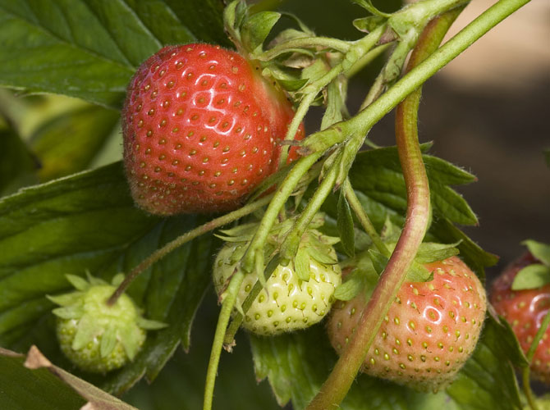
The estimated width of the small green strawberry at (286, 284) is 2.2 cm.
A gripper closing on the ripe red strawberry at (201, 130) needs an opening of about 3.2 cm.
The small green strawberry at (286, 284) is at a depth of 18.5 cm.
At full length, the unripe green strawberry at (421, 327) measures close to 2.8 cm.
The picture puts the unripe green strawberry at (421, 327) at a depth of 18.9 cm.
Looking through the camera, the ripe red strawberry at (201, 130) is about 18.8 cm away.
